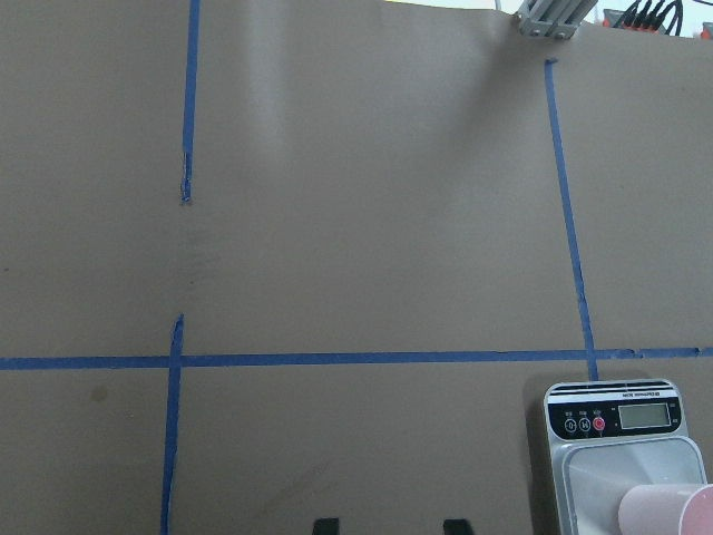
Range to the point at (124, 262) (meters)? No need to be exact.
about 0.46m
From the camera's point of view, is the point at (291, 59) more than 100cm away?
no
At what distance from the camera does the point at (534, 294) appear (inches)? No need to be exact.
about 21in
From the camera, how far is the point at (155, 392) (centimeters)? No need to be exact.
about 44cm
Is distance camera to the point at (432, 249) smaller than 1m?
yes
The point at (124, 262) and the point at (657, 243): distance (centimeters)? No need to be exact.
about 55cm
